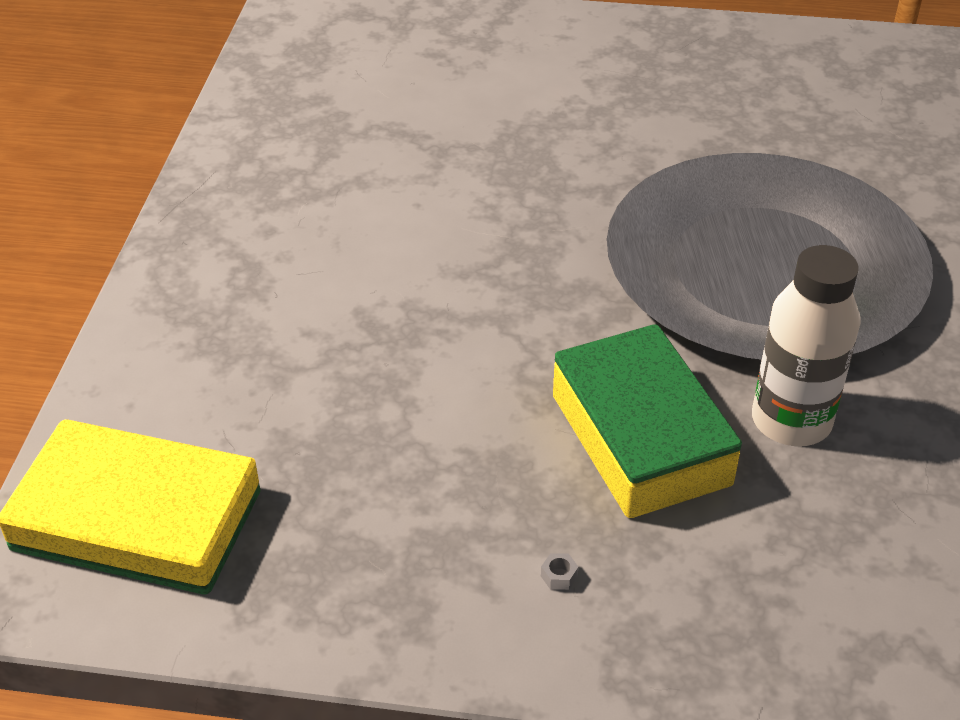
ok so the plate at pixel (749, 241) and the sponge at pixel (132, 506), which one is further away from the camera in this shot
plate
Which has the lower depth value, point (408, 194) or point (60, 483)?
point (60, 483)
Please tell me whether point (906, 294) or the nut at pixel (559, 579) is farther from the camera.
point (906, 294)
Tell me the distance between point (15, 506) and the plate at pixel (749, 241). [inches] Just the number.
18.3
